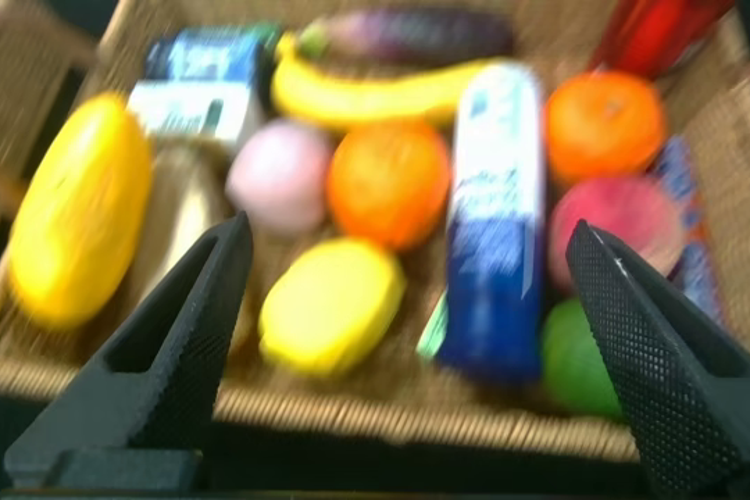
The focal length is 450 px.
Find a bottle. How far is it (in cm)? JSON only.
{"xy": [488, 347], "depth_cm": 20.3}
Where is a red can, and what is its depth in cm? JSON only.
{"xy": [659, 28], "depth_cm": 26.6}
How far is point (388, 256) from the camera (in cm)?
24.7
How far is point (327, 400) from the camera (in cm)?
26.0
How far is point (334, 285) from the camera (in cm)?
23.1
